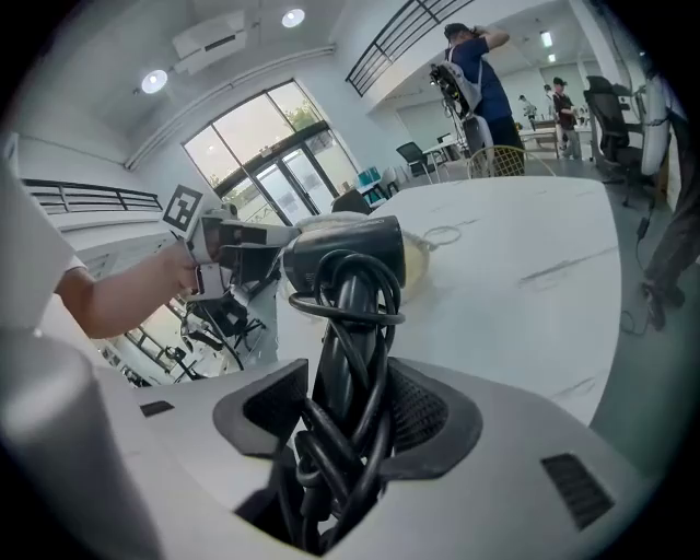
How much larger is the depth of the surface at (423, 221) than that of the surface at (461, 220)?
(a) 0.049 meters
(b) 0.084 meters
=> b
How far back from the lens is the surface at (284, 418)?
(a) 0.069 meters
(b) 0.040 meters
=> a
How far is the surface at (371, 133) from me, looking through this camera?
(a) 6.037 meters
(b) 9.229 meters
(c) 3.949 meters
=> c
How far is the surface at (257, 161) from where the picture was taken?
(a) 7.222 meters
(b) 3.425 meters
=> b
